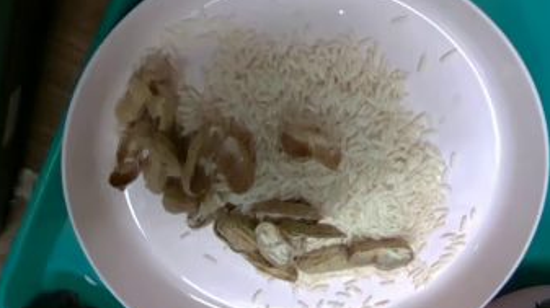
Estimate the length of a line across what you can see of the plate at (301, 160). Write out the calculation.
Real span ≈ 18.2 cm
Edges: (62, 160), (547, 160)
Span in pixels = 547 - 62 = 485 px
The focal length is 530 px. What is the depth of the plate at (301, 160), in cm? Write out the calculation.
Depth = focal length · real span / span in pixels = 530 · 18.2 / 485 = 19.9 cm
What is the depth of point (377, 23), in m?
0.195
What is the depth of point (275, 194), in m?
0.203
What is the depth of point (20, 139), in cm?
21.8
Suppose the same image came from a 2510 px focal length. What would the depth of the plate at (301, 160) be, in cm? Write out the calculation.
Depth = focal length · real span / span in pixels = 2510 · 18.2 / 485 = 94.2 cm
